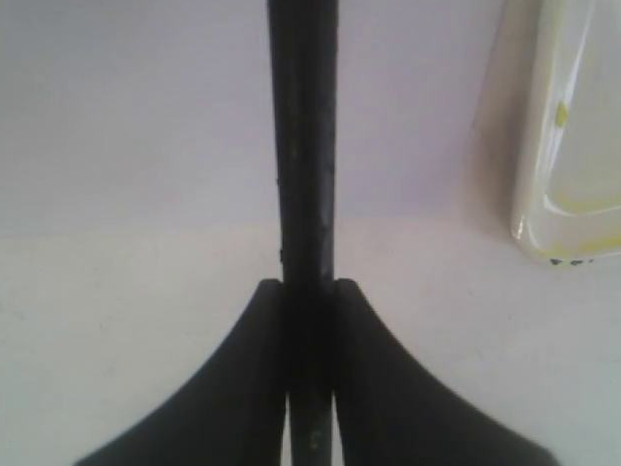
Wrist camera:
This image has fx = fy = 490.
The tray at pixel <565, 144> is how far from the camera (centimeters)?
about 15.3 centimeters

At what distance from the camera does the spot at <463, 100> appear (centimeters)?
about 14.1 centimeters

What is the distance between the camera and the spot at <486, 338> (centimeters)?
about 21.2 centimeters

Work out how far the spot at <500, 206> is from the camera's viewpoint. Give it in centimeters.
about 16.7 centimeters

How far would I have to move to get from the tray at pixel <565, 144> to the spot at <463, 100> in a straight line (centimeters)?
about 3.8 centimeters

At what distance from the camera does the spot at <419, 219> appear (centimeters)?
about 16.6 centimeters

